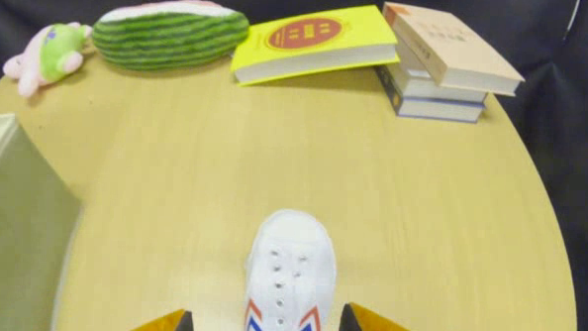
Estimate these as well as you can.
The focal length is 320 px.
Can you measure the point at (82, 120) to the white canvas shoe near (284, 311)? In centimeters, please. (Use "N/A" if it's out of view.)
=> 47 cm
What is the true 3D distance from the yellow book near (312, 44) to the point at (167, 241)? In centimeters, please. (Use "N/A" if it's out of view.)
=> 39 cm
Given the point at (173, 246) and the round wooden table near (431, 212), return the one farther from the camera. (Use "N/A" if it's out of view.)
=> the round wooden table near (431, 212)
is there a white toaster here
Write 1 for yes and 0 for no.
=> 0
